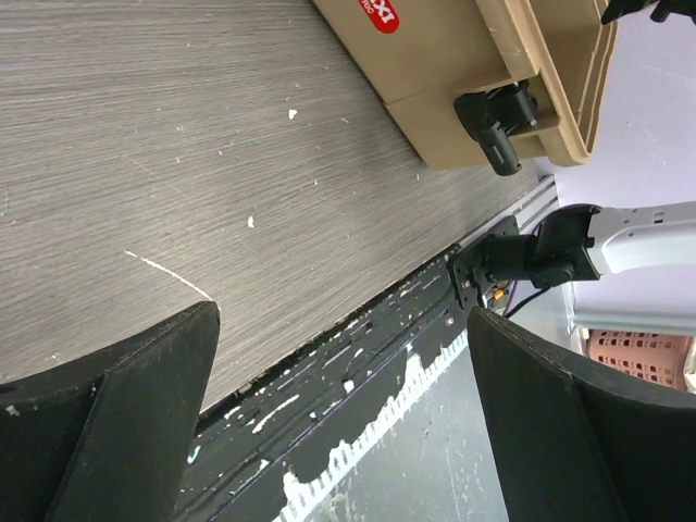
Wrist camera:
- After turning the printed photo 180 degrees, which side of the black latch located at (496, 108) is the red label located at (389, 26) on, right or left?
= right
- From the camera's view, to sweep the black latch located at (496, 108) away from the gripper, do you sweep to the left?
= no
